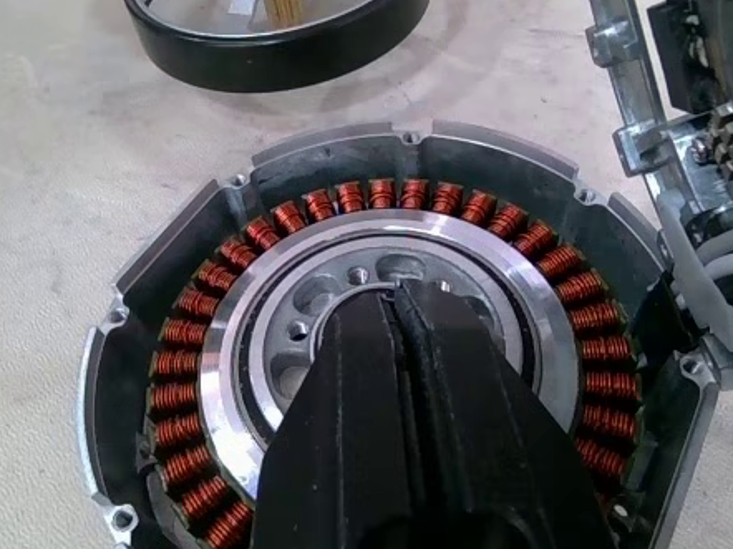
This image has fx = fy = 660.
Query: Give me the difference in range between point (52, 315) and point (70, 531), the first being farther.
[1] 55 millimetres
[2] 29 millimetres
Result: [2] 29 millimetres
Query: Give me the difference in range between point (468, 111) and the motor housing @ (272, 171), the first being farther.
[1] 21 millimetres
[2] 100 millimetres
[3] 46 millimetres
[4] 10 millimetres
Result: [3] 46 millimetres
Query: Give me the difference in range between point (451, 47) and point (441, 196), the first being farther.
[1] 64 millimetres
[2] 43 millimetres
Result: [1] 64 millimetres
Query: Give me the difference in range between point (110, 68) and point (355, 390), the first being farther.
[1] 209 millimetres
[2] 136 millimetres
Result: [2] 136 millimetres
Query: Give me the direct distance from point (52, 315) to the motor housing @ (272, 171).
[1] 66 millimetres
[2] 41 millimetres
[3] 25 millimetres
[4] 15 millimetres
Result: [1] 66 millimetres
